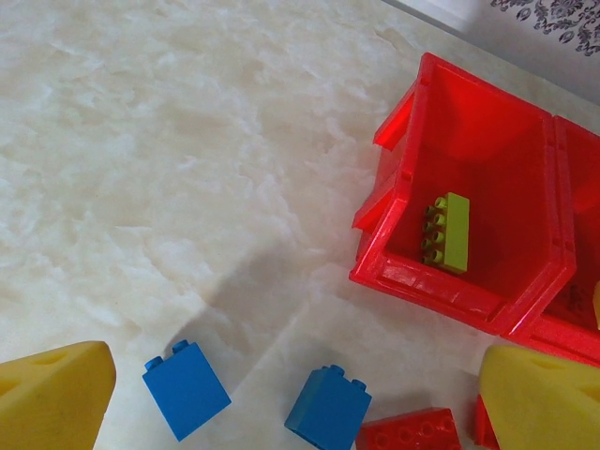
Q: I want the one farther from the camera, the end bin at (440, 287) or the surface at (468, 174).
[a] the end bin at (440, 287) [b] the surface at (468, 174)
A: [b] the surface at (468, 174)
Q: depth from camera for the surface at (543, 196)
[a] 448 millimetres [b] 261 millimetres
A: [b] 261 millimetres
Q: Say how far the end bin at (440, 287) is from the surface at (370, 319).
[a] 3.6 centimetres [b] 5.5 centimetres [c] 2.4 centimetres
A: [b] 5.5 centimetres
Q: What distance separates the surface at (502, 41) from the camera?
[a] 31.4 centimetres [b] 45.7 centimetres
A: [b] 45.7 centimetres
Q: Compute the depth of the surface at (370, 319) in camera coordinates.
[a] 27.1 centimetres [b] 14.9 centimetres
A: [a] 27.1 centimetres
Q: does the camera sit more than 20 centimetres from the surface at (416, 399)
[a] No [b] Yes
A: [b] Yes
